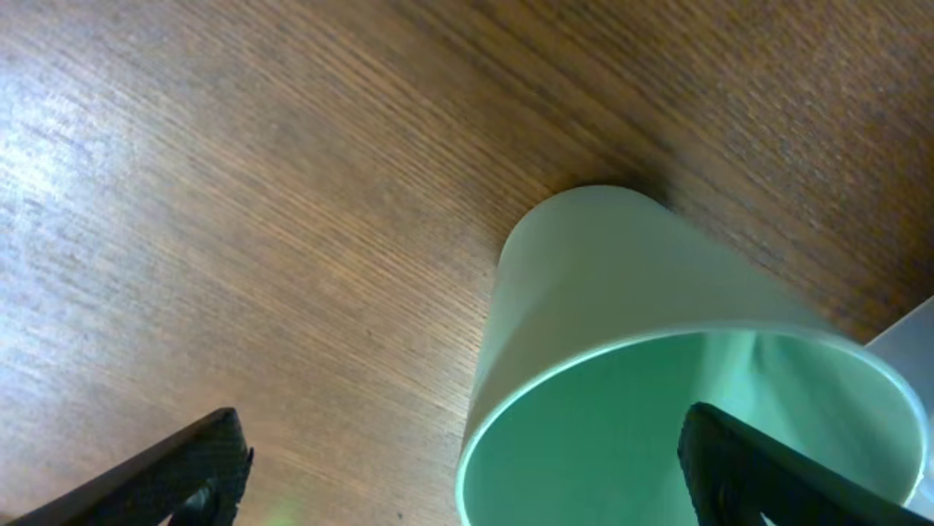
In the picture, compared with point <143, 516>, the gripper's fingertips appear higher.
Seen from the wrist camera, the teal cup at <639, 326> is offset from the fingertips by 2.5 centimeters to the right.
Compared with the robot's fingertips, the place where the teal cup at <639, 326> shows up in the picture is higher.
